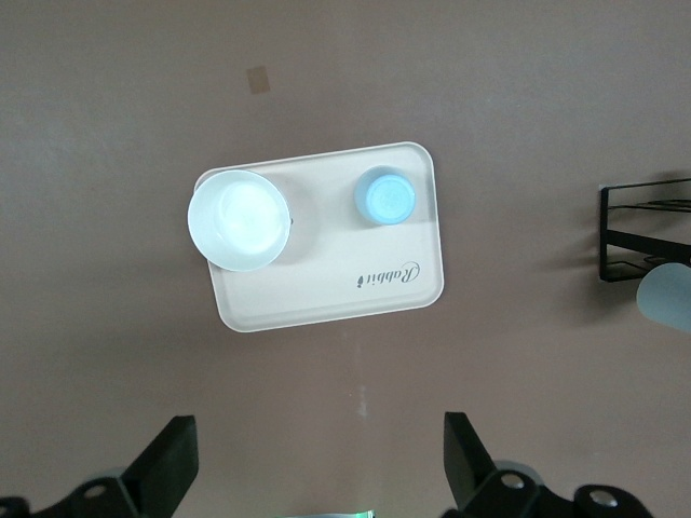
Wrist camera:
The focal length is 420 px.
Input: Which half, top or bottom, does the white bowl at pixel column 239, row 219 occupy after the frame is given a three-quarter turn clockwise?
[a] bottom [b] top
Output: [a]
Input: When listing objects in order starting from the image's left edge, does the light blue cup come before or after the gripper?
[a] before [b] after
Output: [b]
